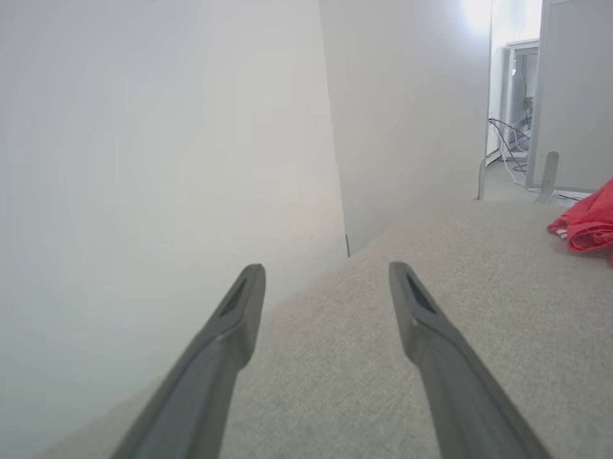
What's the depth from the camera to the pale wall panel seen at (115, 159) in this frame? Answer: I'd estimate 371 millimeters.
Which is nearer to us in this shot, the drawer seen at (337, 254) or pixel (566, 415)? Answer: I can't find the drawer in this picture.
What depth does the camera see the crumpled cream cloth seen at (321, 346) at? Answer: I can't answer that: there isn't a crumpled cream cloth in the photo.
